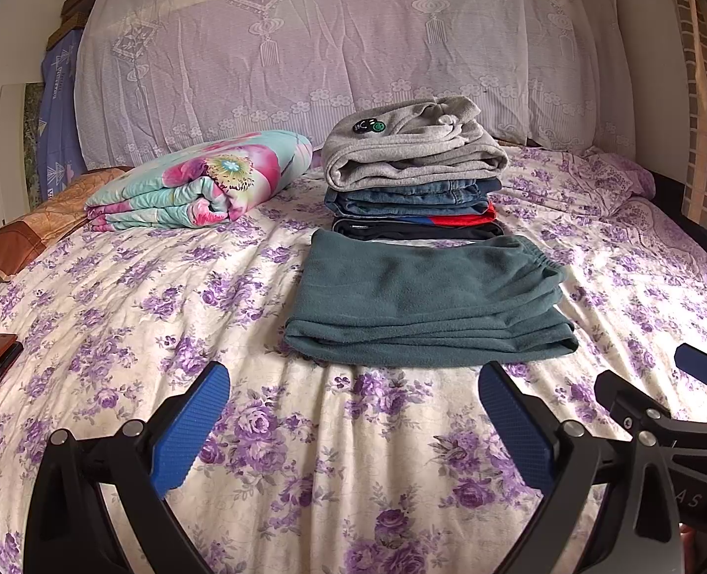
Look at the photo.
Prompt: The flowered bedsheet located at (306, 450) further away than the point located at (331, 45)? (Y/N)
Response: N.

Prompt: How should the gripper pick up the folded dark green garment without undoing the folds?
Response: Grip all of its folded layers together and lift it slowly, keeping it level.

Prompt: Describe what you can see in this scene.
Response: A bed is covered with a white sheet printed with purple flowers, and folded clothes and a colorful folded blanket are lying on it. A pale, lacy cloth hangs across the back. Black gripper jaws with blue pads reach in from the bottom and right side.

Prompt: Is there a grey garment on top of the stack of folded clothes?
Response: Yes, a grey one is on top.

